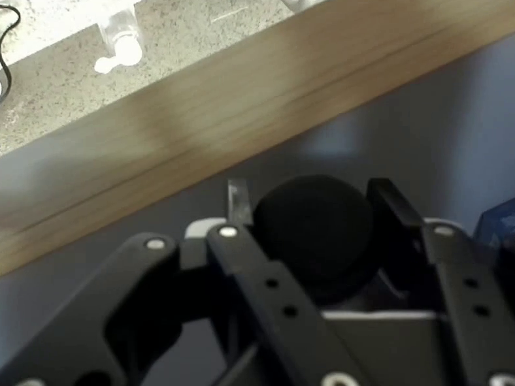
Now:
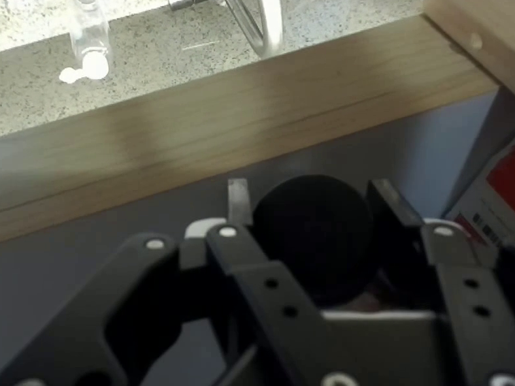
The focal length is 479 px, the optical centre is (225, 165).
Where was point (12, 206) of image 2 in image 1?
[76, 201]
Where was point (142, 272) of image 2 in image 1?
on the gripper
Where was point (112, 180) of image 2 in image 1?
[177, 159]
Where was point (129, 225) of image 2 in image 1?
[204, 205]
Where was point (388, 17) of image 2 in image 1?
out of view
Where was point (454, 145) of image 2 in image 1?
out of view
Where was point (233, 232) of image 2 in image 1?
on the gripper
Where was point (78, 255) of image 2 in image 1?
hidden
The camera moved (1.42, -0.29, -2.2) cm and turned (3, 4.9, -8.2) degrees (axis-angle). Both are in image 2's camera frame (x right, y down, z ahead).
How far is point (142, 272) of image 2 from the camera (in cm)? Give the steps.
In image 1: it moves with the camera, so can't triangulate
Depth ~ 10.7 cm
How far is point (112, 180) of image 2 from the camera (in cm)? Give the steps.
In image 1: (177, 159)
Lens distortion: small
Without the rotation = (177, 159) rotated by (-3, -4.9, 8.2) degrees = (135, 174)
Shift in x = 135 - 112 = 23 px
Pixels from centre = 135 - 225 = -90 px
Depth = (focal length * move right - pixels from centre * move ahead) / shift = (479 * 1.42 - (-90) * (-2.2)) / 23 = (680.18 - 198) / 23 = 482.18 / 23 = 21.0 cm
